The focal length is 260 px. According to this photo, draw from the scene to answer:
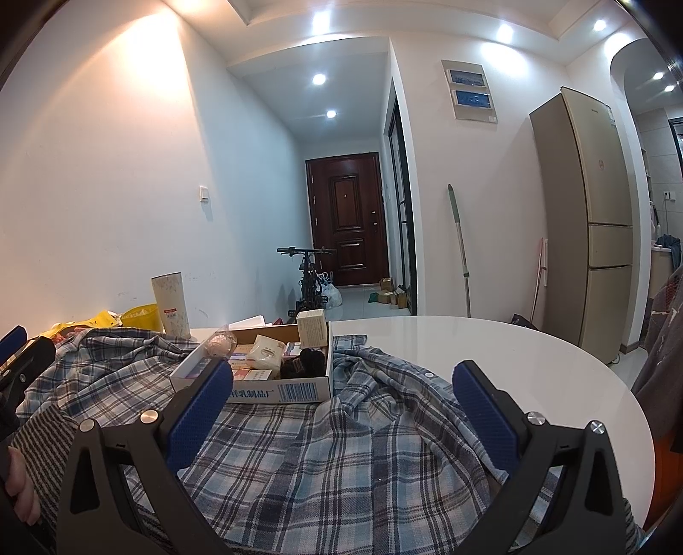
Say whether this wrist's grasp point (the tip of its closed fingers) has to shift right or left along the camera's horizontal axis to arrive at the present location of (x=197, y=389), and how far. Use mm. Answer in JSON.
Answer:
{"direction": "left", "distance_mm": 53}

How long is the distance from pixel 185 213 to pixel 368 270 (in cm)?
335.0

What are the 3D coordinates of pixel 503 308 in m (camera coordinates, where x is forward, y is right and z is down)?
(1.501, 1.089, 0.155)

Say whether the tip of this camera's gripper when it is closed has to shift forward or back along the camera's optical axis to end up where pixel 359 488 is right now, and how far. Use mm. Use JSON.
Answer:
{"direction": "forward", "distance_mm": 43}

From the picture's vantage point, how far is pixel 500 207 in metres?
1.390

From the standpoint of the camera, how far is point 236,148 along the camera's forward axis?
1.718 metres

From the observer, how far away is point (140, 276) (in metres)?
0.864

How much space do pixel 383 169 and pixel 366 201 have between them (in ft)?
2.086

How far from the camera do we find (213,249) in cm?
146.6

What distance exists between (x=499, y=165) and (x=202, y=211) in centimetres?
185.9

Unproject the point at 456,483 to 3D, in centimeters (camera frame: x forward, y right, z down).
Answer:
(15.9, 9.8, 16.8)

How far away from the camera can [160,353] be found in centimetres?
43.3

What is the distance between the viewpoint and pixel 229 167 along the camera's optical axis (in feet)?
5.327

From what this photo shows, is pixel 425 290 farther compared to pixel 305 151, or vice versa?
pixel 305 151

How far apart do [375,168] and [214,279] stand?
3.379 m

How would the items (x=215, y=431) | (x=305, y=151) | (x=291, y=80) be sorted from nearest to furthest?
(x=215, y=431)
(x=291, y=80)
(x=305, y=151)

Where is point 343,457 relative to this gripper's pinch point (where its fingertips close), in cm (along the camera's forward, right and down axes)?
(8.0, 0.2, 12.6)

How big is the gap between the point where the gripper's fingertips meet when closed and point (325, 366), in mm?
210

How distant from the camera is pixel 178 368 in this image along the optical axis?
0.330 meters

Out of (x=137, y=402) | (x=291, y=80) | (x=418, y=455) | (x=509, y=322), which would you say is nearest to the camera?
(x=418, y=455)

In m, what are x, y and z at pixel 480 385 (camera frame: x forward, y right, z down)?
(0.081, 0.051, 0.037)

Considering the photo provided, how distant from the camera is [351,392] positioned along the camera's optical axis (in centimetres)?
29.6

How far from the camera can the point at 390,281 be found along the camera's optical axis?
11.548 feet

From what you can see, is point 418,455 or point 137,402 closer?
point 418,455

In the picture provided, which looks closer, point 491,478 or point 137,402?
point 491,478

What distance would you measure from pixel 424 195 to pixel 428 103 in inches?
25.29

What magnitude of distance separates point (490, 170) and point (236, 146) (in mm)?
1828
